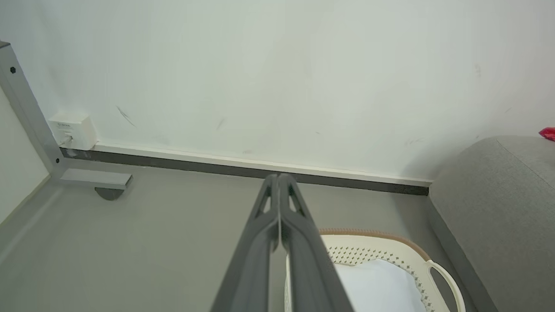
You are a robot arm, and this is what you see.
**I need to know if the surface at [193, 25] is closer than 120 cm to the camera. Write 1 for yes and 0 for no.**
1

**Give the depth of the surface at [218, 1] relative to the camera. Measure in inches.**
19.3

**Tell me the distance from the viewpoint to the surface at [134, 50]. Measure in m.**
0.542

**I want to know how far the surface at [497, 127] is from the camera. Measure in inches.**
26.9

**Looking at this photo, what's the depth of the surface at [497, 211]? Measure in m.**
0.477

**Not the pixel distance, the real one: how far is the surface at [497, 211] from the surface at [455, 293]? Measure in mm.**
215

